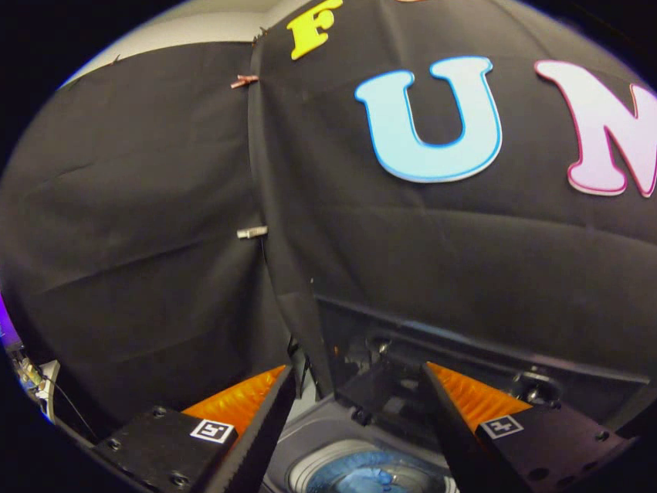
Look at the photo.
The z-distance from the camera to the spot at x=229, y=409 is 3 inches.
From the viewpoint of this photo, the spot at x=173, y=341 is 28 inches away.
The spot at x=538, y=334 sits 13 inches from the camera.
